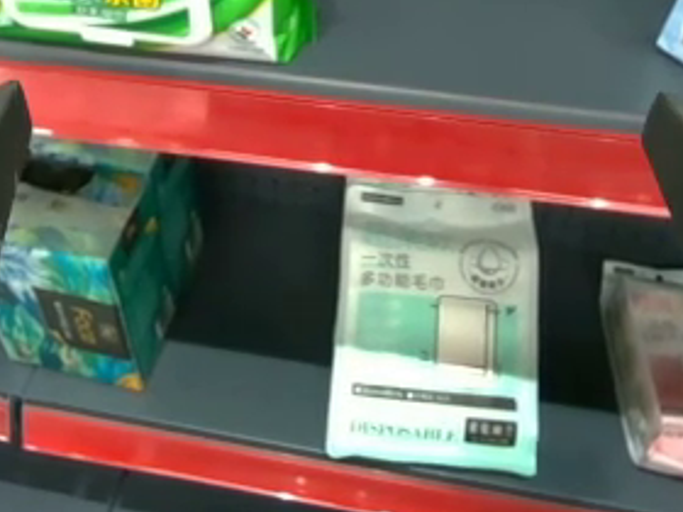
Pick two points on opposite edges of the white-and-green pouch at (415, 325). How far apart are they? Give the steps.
Physical span ~ 17.0 cm
Edge pixels: (338, 320), (538, 335)
Apparent span = sqrt((538 - 338)**2 + (335 - 320)**2) = 201 px
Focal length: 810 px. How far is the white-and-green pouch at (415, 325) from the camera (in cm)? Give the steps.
Distance = focal length * physical span / apparent span = 810 * 17.0 / 201 = 68.5 cm
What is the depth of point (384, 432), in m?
0.662
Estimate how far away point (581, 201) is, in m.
0.401
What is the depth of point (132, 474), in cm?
104.1
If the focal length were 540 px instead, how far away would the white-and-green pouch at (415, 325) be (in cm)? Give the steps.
Distance = focal length * physical span / apparent span = 540 * 17.0 / 201 = 45.7 cm
